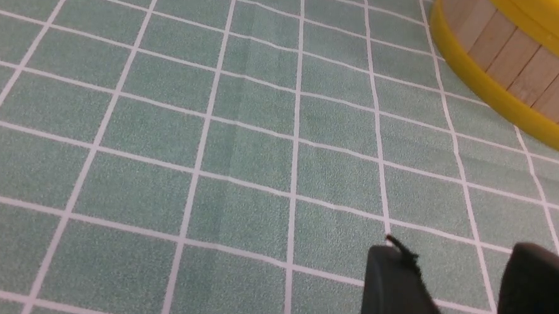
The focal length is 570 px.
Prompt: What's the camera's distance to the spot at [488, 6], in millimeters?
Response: 363 mm

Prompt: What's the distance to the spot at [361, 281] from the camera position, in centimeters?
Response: 24.7 cm

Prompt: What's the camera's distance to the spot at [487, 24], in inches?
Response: 14.4 in

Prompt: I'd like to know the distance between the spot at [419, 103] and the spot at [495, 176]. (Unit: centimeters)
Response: 6.1 cm

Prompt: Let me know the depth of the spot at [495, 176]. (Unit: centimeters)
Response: 32.6 cm

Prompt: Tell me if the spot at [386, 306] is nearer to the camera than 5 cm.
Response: no

